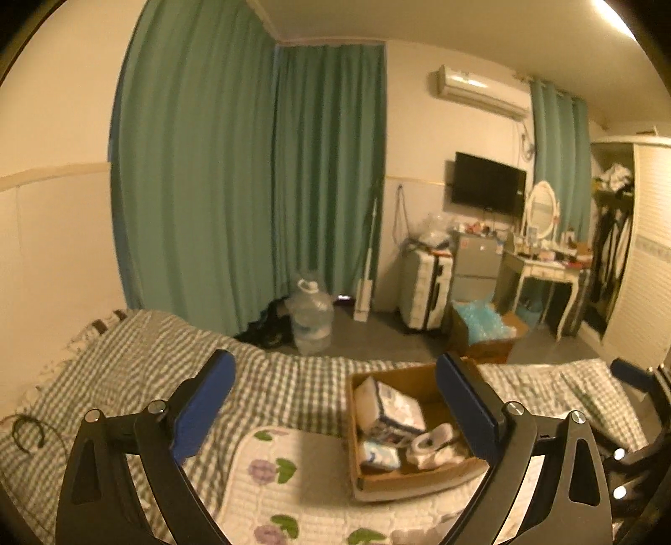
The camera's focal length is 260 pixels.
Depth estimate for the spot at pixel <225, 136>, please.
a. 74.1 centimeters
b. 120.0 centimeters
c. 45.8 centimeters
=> b.
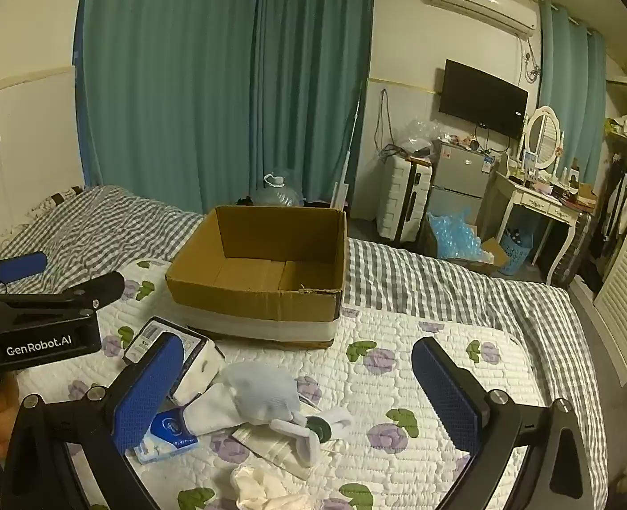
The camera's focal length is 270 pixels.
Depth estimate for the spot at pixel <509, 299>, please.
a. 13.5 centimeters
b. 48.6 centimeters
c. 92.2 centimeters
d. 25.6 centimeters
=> b.
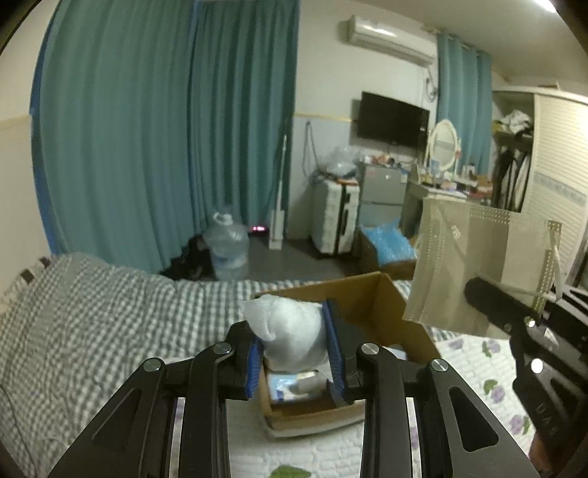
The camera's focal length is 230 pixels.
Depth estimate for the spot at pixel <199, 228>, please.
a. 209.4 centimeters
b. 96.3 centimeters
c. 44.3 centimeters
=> a.
